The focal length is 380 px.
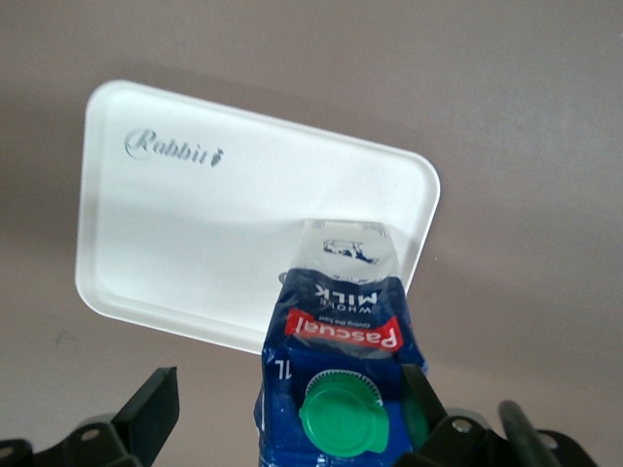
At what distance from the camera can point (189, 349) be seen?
1.260ft

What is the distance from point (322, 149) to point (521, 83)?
16.7 centimetres

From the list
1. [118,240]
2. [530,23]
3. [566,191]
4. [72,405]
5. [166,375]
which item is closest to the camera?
[166,375]

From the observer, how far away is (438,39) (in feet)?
0.96

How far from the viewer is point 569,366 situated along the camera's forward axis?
0.36 m

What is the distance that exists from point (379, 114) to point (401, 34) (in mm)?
62

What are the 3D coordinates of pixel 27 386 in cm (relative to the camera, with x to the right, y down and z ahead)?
(-31.4, 16.7, 41.0)

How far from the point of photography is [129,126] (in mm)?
323

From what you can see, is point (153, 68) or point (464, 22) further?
point (153, 68)

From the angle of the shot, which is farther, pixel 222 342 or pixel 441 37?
pixel 222 342

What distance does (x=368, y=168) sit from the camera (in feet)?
1.05

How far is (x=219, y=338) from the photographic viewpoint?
37.6 centimetres

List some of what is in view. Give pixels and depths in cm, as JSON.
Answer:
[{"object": "milk", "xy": [340, 341], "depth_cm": 16.9}]

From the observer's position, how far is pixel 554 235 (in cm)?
33.1

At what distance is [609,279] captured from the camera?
339 mm

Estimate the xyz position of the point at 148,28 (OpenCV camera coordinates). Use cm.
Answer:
(-13.5, -16.8, 30.3)

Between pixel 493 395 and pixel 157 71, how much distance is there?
1.436 feet

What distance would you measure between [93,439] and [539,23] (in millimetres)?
370
